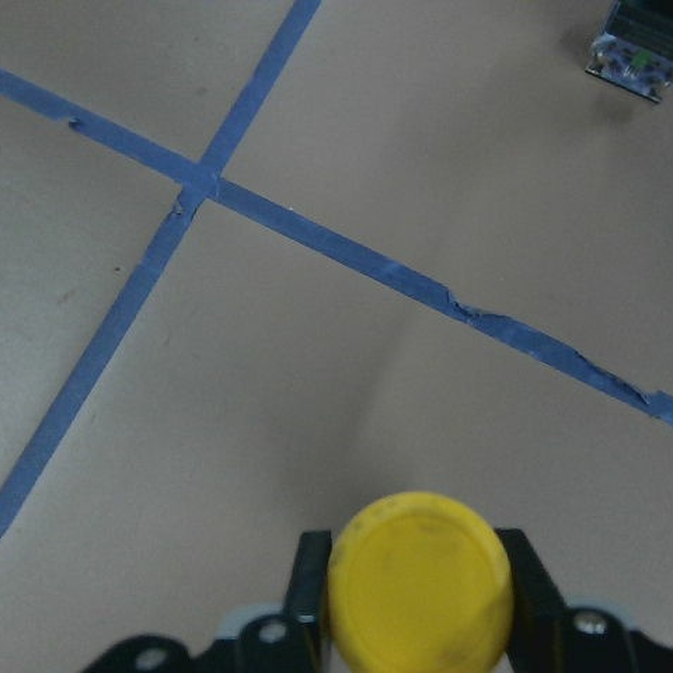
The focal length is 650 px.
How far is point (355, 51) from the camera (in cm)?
26.0
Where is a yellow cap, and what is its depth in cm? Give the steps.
Position in the image: (421, 588)
Opposite edges: (328, 582), (511, 582)
Size in the image = 511 - 328 = 183 px
Actual size ~ 3.8 cm
Depth = focal length * actual size / size in the image = 650 * 3.8 / 183 = 13.5 cm
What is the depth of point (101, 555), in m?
0.224
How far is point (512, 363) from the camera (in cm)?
23.4
